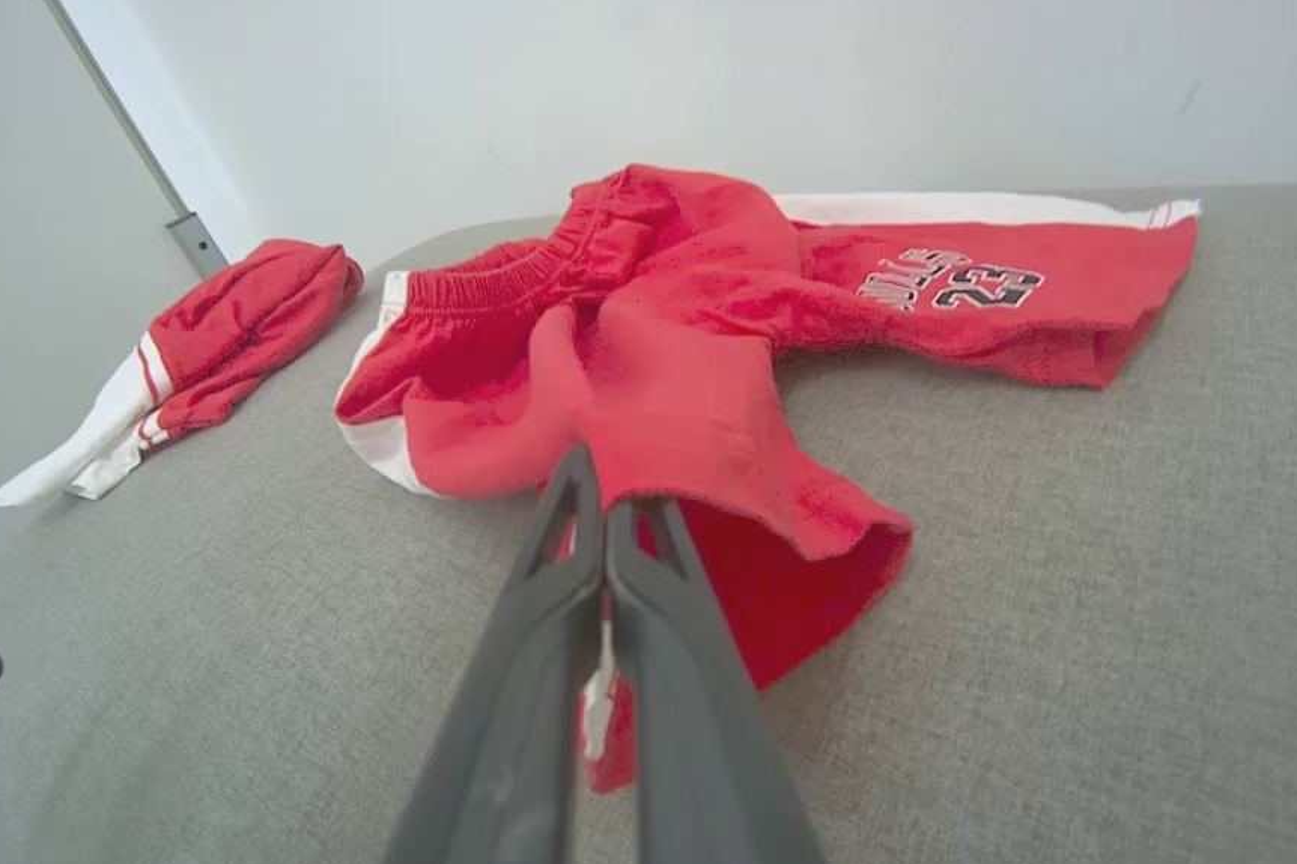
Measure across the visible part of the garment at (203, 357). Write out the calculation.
Actual size ≈ 22.9 cm
Opposite edges: (45, 496), (329, 247)
Size in pixels = √((329 - 45)² + (496 - 247)²) = 378 px
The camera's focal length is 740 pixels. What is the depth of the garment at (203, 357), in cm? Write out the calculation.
Depth = focal length × actual size / size in pixels = 740 × 22.9 / 378 = 44.8 cm
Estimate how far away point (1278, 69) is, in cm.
40.1
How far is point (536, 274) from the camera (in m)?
0.334
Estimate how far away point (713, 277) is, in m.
0.294
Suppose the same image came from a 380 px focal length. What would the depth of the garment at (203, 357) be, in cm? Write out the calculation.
Depth = focal length × actual size / size in pixels = 380 × 22.9 / 378 = 23.0 cm
